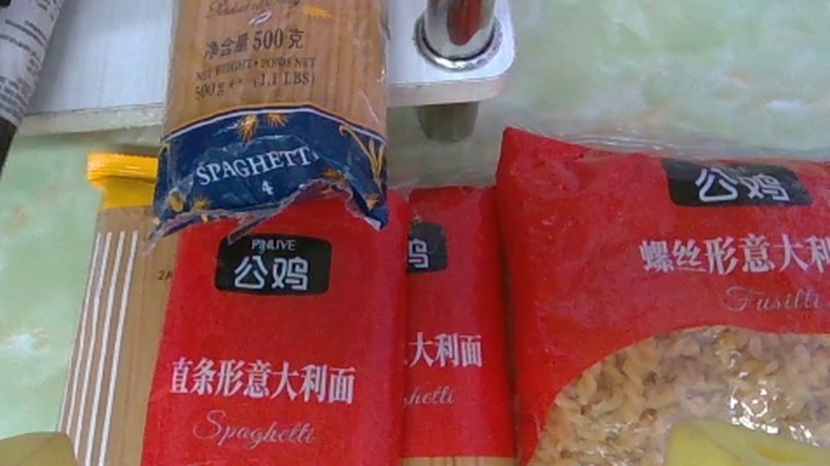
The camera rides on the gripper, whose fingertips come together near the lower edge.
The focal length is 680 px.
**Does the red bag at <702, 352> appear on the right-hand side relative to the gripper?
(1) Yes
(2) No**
(1)

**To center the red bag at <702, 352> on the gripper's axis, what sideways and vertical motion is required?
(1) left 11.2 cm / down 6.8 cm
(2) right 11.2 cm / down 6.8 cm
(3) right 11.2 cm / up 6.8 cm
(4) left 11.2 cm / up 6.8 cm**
(2)

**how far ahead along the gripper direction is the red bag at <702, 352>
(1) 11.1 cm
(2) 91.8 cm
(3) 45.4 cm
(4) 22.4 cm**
(1)

